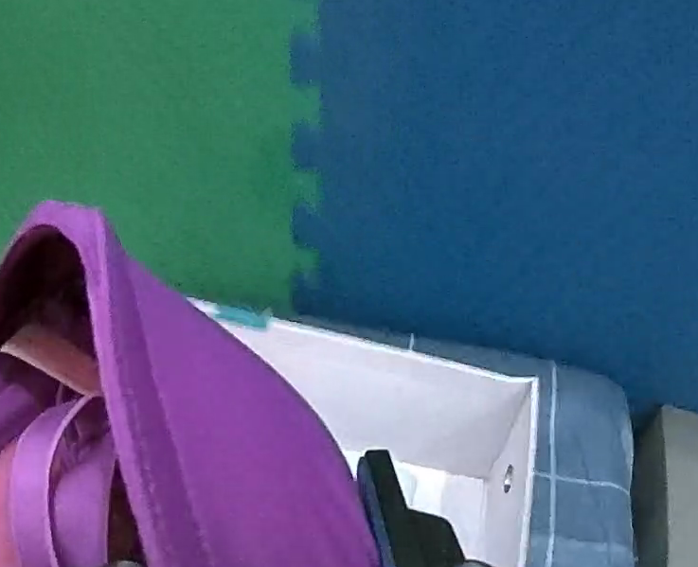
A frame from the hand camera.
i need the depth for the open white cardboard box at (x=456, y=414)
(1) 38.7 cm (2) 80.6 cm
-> (1) 38.7 cm
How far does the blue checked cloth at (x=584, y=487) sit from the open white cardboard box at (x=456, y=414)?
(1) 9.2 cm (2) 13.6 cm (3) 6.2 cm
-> (2) 13.6 cm
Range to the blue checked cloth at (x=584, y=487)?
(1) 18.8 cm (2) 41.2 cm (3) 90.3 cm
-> (2) 41.2 cm
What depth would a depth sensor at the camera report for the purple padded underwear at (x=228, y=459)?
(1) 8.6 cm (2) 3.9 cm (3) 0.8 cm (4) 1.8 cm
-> (1) 8.6 cm
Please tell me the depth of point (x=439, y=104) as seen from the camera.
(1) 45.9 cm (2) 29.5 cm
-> (1) 45.9 cm
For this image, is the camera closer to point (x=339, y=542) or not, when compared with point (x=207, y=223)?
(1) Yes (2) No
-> (1) Yes
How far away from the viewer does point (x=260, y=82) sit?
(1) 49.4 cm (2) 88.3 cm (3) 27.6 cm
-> (1) 49.4 cm
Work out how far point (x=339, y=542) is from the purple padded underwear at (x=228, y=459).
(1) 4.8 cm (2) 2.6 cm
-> (2) 2.6 cm
